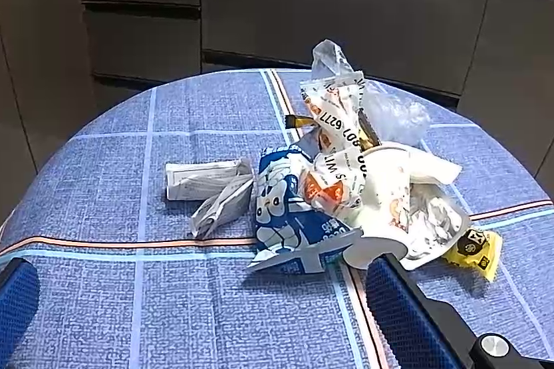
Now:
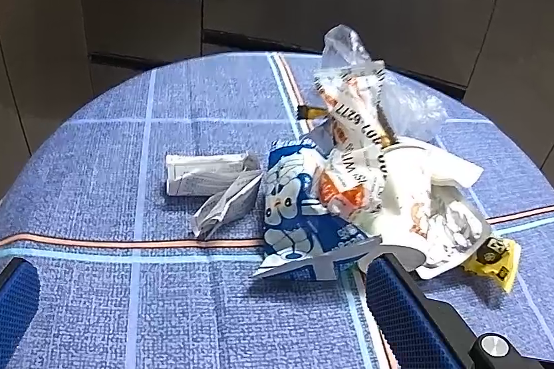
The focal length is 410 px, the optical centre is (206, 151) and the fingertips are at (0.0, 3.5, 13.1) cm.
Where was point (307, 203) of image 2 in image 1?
[292, 201]
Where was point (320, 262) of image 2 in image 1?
[307, 255]
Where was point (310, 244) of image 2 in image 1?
[298, 239]
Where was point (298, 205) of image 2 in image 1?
[285, 204]
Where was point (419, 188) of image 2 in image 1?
[398, 185]
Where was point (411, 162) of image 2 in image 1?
[390, 162]
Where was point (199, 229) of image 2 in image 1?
[197, 229]
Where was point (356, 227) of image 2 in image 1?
[339, 221]
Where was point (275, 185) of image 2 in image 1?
[264, 187]
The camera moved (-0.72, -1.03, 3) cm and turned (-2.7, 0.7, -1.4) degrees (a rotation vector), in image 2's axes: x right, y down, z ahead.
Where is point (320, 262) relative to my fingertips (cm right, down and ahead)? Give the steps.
In image 1: (307, 255)
Lens distortion: too large to triangulate
Estimated depth ≈ 24.9 cm
Right of the camera ≈ 7.4 cm
Down from the camera ≈ 7.1 cm
Offset = (right, down, depth) - fingertips = (7.4, 7.1, 24.9) - (0.0, 3.5, 13.1) = (7.4, 3.6, 11.8) cm
Between the fingers? no
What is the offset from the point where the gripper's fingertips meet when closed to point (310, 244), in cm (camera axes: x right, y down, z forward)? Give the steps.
In image 1: (298, 239)
Lens distortion: small
With the camera's turn undone = (298, 239) rotated by (2.7, -0.7, 1.4) degrees = (290, 221)
Shift in y = 221 - 244 = -23 px
Pixels from centre = 221 - 151 = 70 px
Depth = (focal length × move down - pixels from centre × move ahead) / shift = (410 × (-1.03) - 70 × 3) / (-23) = (-422.3 - 210) / (-23) = -632.3 / (-23) = 27.5 cm
Right of the camera ≈ 7.3 cm
Down from the camera ≈ 6.5 cm
Offset = (right, down, depth) - fingertips = (7.3, 6.5, 27.5) - (0.0, 3.5, 13.1) = (7.3, 3.0, 14.4) cm
Between the fingers? no
